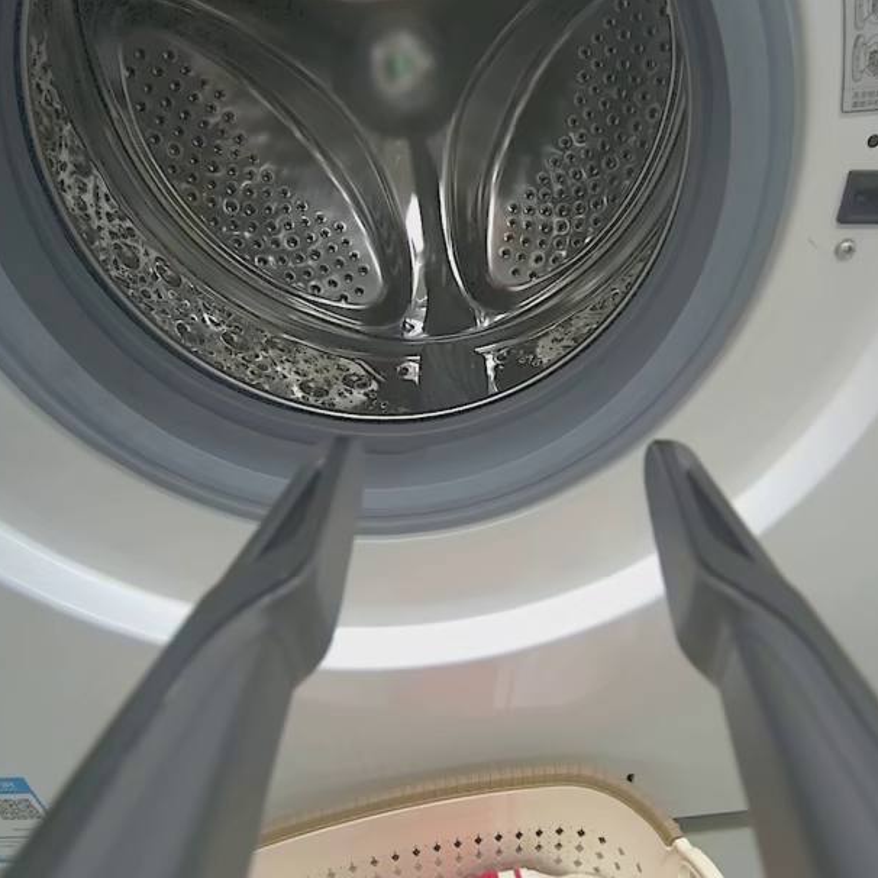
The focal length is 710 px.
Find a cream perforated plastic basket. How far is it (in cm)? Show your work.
Pixel: (551, 822)
Opposite edges: (283, 822), (674, 822)
Size in pixels = 674 - 283 = 391 px
Real size ≈ 20.2 cm
Distance from the camera = focal length × real size / size in pixels = 710 × 20.2 / 391 = 36.7 cm
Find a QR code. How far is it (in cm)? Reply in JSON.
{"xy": [10, 807], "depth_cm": 37.9}
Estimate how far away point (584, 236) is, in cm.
61.4
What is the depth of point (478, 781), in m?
0.378
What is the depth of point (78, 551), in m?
0.313
